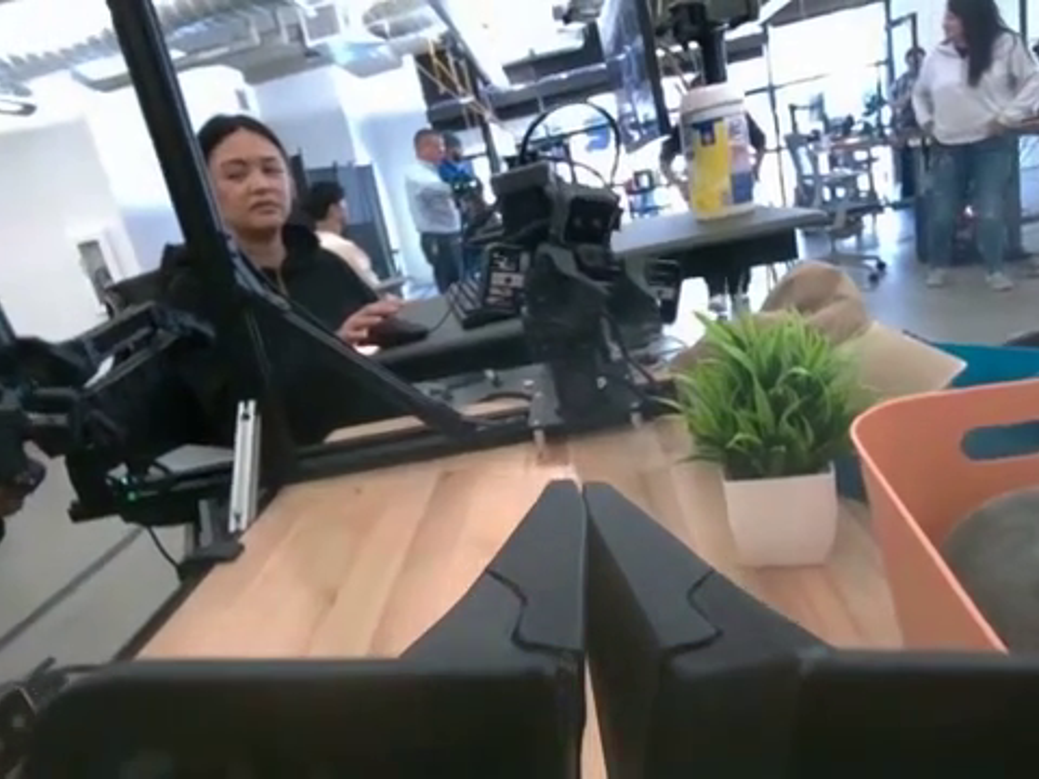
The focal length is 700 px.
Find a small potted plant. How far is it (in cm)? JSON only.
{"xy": [771, 401], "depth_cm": 42.0}
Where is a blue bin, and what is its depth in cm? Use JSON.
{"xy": [998, 364], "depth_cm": 57.7}
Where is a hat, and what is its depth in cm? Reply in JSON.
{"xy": [905, 366], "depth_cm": 53.4}
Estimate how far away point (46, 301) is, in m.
4.33
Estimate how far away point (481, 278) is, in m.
0.59
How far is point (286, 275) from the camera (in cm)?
138.5
